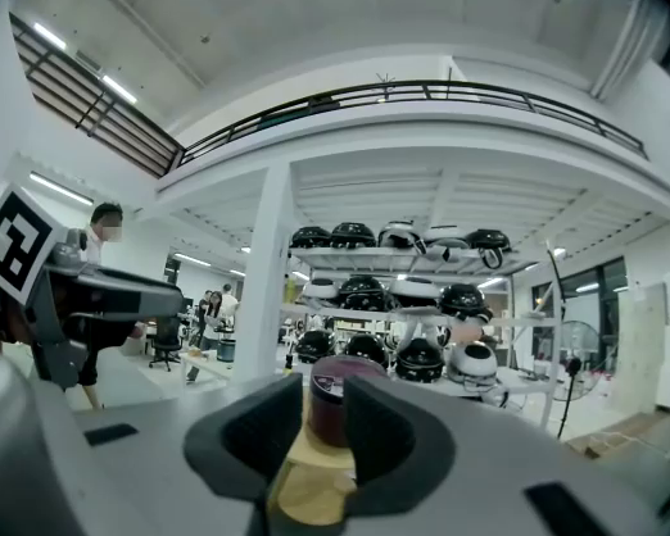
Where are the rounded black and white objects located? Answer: On the white shelves.
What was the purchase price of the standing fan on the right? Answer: The photo cannot tell.
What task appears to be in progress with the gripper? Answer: The gripper appears to be grasping or handling a dark reddish-purple cylindrical object.
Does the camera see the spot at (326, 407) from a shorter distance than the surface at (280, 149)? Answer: Yep.
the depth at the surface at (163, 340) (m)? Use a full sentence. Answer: Measured from the camera, the surface at (163, 340) is 2.75m away.
